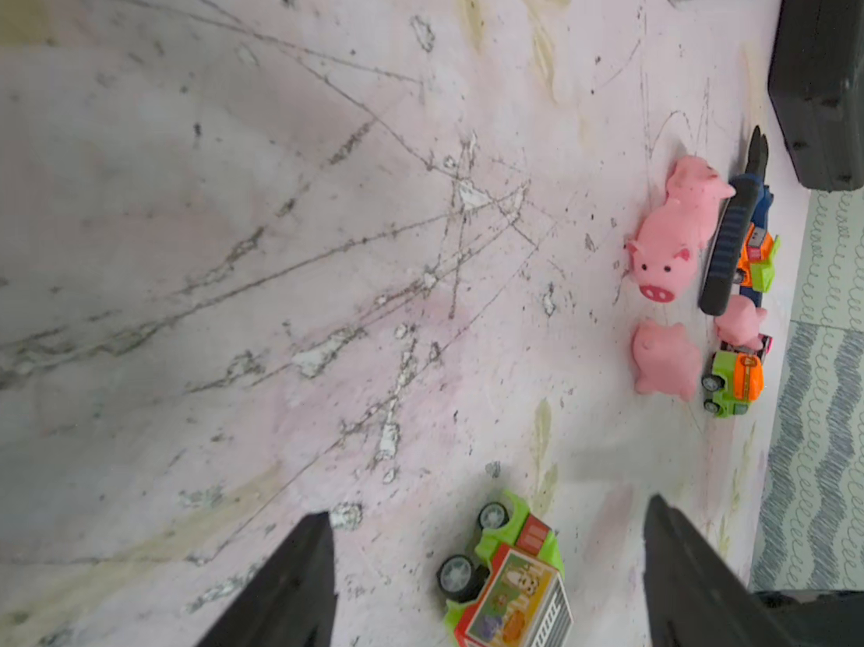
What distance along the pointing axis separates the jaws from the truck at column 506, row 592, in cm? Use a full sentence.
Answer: In the gripper's forward direction, the gap from the tips to the truck at column 506, row 592 measures 4.0 cm.
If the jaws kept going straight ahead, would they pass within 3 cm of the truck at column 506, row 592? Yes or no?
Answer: No.
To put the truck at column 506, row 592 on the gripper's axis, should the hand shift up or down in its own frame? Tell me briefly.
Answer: It's down.
